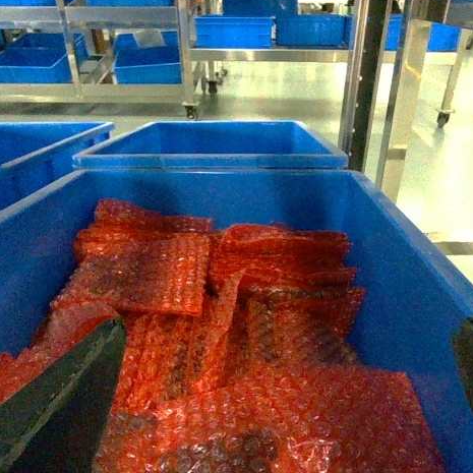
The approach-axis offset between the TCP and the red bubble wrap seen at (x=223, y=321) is 6.9 inches.
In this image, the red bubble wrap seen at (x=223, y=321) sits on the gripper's left.
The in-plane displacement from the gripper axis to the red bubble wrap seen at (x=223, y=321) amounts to 1.3 inches left and 6.1 inches down.
